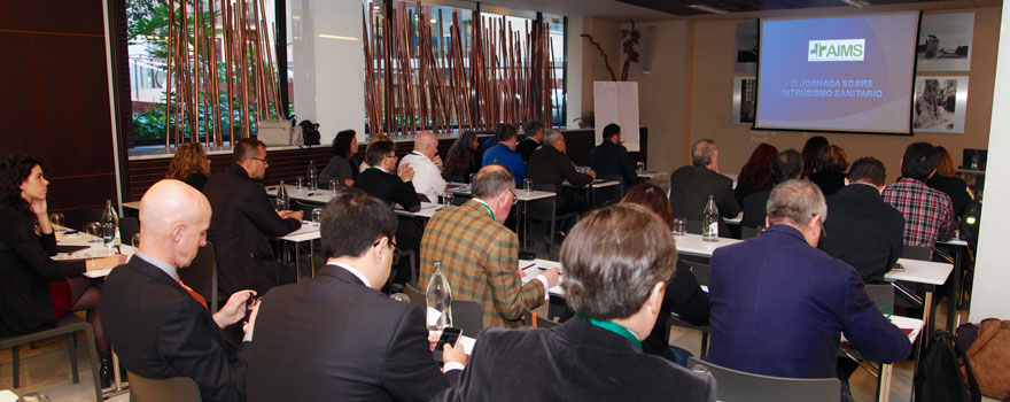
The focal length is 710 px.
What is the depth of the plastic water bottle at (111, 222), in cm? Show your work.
Opposite edges: (106, 200), (112, 244)
Actual span ≈ 28.8 cm
Apparent span = sqrt((112 - 106)^2 + (244 - 200)^2) = 44 px
Depth = focal length * actual span / apparent span = 710 * 28.8 / 44 = 464.7 cm
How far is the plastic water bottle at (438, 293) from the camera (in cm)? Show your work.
Opposite edges: (436, 261), (440, 333)
Actual span ≈ 30.3 cm
Apparent span = sqrt((440 - 436)^2 + (333 - 261)^2) = 72 px
Depth = focal length * actual span / apparent span = 710 * 30.3 / 72 = 298.8 cm
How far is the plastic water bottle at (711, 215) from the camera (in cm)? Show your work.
Opposite edges: (711, 195), (710, 241)
Actual span ≈ 30.8 cm
Apparent span = sqrt((711 - 710)^2 + (241 - 195)^2) = 46 px
Depth = focal length * actual span / apparent span = 710 * 30.8 / 46 = 475.4 cm
